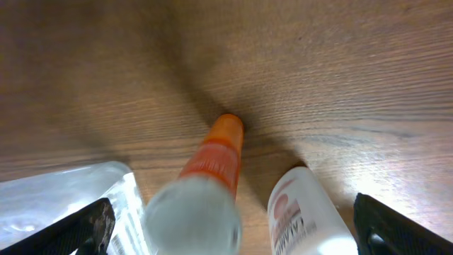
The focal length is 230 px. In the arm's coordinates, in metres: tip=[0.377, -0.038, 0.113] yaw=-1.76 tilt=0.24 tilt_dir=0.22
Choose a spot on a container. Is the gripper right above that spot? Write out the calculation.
Container: at (308, 230)
Going straight down, the gripper lands at: (223, 211)
Gap right in the image ~ 0.046 m
Gap up in the image ~ -0.032 m
Image right, in the arm's axes = (cos(yaw), sin(yaw)) = (cos(-1.76), sin(-1.76)) = (-0.188, -0.982)
Image up, in the arm's axes = (-sin(yaw), cos(yaw)) = (0.982, -0.188)
Move = gap right * image right + gap up * image up = 0.046 * (-0.188, -0.982) + (-0.032) * (0.982, -0.188) = (-0.040, -0.039) m
New position = tip + move = (0.377, -0.038) + (-0.040, -0.039) = (0.337, -0.077) m
Length of the move = sqrt((-0.040)**2 + (-0.039)**2) = 0.056 m
Lined up (within 0.02 m)? 0.056 >= 0.02, so no
